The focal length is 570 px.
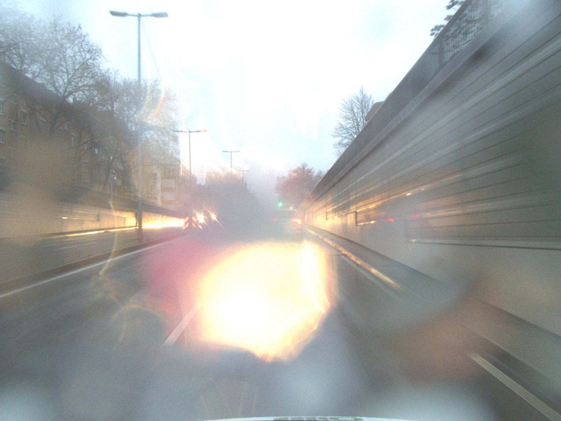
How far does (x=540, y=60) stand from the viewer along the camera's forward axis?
630 centimetres

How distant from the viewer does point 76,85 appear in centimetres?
4948

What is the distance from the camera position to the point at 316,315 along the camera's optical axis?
26.4 feet

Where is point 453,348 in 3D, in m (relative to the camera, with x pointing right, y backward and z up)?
(1.93, -6.30, -1.46)

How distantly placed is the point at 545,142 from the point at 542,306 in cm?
175

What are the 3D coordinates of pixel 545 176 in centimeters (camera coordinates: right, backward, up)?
(300, -636, 36)

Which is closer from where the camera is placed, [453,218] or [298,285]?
[453,218]

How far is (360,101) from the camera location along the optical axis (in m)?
69.3

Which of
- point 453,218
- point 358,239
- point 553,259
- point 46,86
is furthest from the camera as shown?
point 46,86

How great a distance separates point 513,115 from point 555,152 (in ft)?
3.91

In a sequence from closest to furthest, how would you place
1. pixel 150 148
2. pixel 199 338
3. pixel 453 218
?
1. pixel 199 338
2. pixel 453 218
3. pixel 150 148

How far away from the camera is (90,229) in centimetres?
4222

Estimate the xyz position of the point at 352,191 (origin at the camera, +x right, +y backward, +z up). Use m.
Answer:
(2.86, -22.56, 0.74)

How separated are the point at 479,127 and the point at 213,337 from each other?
15.9 ft

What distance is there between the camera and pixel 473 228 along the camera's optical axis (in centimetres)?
865

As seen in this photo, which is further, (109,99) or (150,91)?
(150,91)

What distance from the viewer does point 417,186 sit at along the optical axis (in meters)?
12.1

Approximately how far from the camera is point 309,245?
2449 cm

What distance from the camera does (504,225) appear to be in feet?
24.6

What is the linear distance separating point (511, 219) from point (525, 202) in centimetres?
48

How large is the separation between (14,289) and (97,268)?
11.3 ft

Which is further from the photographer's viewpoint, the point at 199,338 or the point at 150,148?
the point at 150,148

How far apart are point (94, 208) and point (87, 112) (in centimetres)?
1260
